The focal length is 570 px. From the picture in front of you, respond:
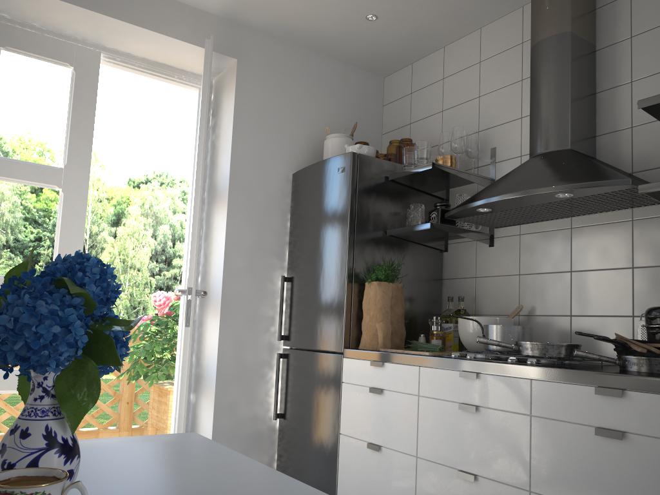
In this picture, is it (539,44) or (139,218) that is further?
(139,218)

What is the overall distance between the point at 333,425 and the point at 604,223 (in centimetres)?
150

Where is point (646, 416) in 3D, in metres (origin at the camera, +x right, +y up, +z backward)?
(0.86, -0.40, -1.55)

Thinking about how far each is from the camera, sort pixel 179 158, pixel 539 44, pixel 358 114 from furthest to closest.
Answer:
1. pixel 179 158
2. pixel 358 114
3. pixel 539 44

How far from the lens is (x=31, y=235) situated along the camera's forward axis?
1080 cm

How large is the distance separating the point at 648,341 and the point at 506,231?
1045 mm

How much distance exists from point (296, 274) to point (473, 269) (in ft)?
3.07

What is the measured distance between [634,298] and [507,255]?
0.65m

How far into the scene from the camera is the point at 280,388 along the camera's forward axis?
3.16m

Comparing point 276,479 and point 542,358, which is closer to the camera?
point 276,479

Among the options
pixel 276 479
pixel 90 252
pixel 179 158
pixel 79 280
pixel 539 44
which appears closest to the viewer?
pixel 79 280

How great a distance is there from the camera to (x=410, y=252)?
9.82ft

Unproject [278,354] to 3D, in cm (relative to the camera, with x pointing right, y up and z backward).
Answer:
(-28, -46, -313)

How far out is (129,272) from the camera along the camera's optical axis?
11598mm

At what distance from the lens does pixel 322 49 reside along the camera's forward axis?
3.40 metres

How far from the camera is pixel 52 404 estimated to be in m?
0.80

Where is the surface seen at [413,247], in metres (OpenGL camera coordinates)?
(0.44, 0.12, -3.00)

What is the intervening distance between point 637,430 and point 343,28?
8.18ft

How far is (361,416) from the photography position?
2547 millimetres

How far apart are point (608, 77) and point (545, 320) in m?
1.08

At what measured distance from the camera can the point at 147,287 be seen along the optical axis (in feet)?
38.4

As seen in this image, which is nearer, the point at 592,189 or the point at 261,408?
the point at 592,189

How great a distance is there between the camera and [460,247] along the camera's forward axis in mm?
3036
